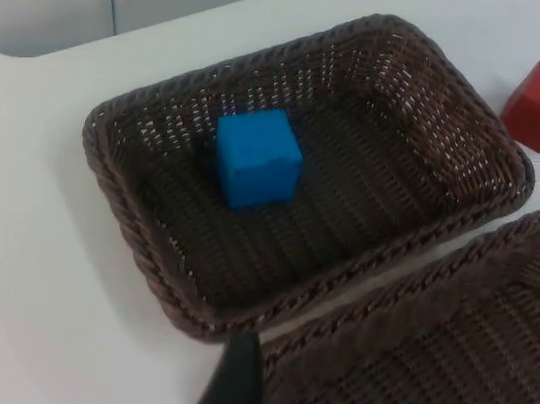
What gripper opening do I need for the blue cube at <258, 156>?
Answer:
Looks like 6cm.
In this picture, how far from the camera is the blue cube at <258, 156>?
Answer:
42cm.
